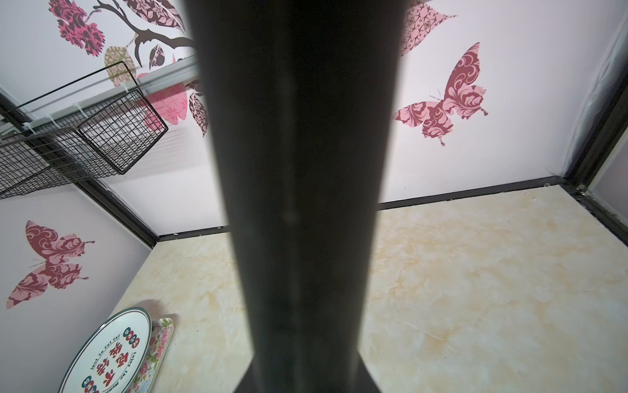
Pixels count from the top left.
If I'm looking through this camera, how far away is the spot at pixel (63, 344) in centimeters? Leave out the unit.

53.9

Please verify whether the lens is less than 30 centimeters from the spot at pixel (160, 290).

no

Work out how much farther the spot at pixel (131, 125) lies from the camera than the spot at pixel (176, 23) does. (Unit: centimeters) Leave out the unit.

11.3

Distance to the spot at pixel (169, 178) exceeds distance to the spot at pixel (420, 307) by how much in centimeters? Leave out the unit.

23.8

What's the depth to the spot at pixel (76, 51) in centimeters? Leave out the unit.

42.1

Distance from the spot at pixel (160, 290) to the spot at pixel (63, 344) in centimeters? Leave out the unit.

22.4

